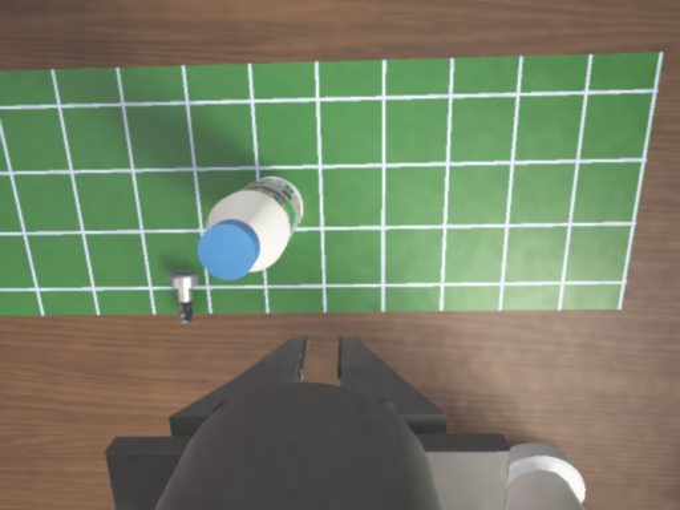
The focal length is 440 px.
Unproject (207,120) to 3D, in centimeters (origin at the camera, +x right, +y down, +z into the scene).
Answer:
(-10.3, -10.5, 34.3)

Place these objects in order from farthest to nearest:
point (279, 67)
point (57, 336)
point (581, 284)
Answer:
point (57, 336) → point (581, 284) → point (279, 67)

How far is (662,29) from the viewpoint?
0.318 meters

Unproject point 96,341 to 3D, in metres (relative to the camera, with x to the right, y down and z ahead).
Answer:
(-0.222, 0.079, 0.400)

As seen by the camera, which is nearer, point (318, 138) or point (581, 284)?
point (318, 138)

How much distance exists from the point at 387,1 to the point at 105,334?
363 mm

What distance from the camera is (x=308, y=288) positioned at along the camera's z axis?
1.245 feet

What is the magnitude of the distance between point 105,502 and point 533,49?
0.572m

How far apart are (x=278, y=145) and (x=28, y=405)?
1.142ft

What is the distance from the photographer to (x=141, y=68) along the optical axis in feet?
1.095

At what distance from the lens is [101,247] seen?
1.228 ft

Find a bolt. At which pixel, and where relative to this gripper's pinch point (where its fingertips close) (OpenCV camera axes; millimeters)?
[185, 292], offset (-123, -2, 196)

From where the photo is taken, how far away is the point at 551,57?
12.77 inches

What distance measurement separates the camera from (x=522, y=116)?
0.336m

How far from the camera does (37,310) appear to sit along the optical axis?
39.2cm

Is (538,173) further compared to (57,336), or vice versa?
(57,336)

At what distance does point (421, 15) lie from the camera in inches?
12.57

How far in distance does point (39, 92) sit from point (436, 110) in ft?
1.010

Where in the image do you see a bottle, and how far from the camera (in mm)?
[250,229], 232 mm
